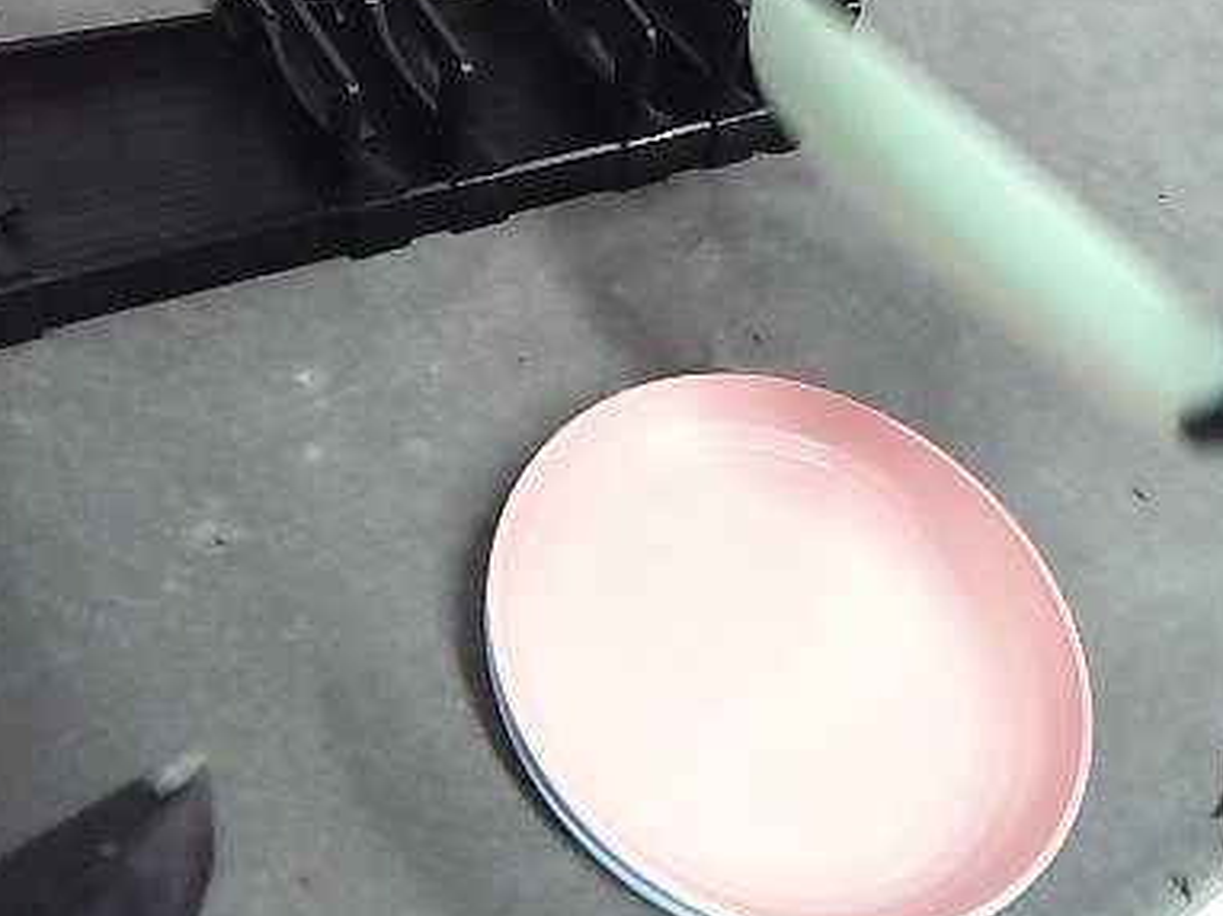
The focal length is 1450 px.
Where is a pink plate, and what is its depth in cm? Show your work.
Pixel: (785, 651)
Edges: (516, 485), (1057, 846)
Span in pixels = √((1057 - 516)² + (846 - 485)²) = 650 px
Actual span ≈ 20.5 cm
Depth = focal length · actual span / span in pixels = 1450 · 20.5 / 650 = 45.7 cm
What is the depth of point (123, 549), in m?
0.438
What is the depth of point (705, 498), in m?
0.511
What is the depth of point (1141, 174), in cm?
70.5
